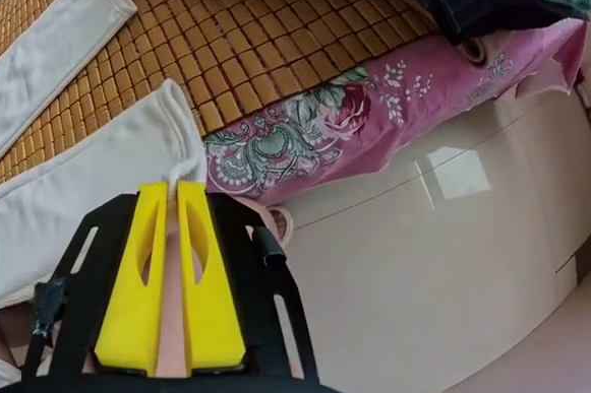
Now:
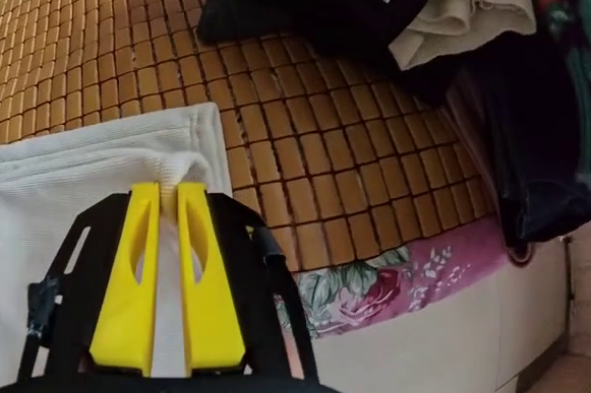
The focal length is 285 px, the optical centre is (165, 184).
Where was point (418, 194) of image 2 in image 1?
[360, 30]
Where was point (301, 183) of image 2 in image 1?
[267, 45]
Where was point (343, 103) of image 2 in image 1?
out of view
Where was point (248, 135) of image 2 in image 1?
[224, 29]
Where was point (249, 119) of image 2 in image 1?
[222, 20]
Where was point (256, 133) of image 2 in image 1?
[229, 26]
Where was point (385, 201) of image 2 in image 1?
[333, 40]
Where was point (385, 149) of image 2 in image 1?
[324, 9]
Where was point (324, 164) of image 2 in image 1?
[281, 30]
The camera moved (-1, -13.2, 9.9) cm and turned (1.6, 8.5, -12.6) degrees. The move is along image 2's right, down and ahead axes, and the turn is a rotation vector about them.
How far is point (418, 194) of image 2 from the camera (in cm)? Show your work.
In image 1: (360, 30)
Lens distortion: too large to triangulate
Depth by eye: about 19.9 cm
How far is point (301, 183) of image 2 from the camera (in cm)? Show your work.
In image 1: (267, 45)
Lens distortion: too large to triangulate
Depth by eye: about 23.2 cm
